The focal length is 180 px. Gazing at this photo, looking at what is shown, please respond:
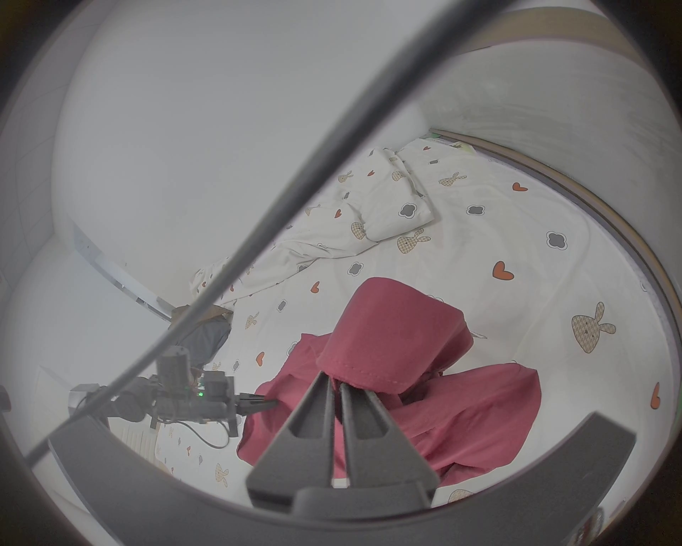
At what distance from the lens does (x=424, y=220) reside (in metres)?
0.41

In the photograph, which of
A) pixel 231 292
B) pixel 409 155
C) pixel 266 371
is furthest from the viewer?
pixel 231 292

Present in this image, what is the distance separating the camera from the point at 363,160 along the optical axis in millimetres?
811

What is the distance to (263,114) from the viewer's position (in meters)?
0.70

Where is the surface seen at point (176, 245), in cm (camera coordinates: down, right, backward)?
(-22.4, -133.2, -117.2)

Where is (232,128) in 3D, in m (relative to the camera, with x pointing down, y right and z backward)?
(-0.758, -0.569, -0.722)

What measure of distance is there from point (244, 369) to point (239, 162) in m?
1.02

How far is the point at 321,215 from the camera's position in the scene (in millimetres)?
718

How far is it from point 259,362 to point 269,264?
376 millimetres

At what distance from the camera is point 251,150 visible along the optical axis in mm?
816

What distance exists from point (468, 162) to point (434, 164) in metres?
0.14

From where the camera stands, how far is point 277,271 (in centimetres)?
69.6

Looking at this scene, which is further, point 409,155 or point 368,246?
point 409,155

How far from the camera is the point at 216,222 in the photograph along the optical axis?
1.08 m

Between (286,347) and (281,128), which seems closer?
(286,347)

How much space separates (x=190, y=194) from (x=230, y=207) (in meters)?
0.30

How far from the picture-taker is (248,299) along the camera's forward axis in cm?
79.0

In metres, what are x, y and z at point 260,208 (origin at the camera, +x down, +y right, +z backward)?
(-0.403, -0.498, -1.052)

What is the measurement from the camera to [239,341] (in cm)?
62.0

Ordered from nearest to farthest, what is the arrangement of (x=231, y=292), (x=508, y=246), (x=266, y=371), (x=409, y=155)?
(x=508, y=246) < (x=266, y=371) < (x=409, y=155) < (x=231, y=292)

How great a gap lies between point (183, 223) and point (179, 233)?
115 millimetres

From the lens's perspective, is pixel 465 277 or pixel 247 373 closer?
pixel 465 277

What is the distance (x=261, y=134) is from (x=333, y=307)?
950 mm
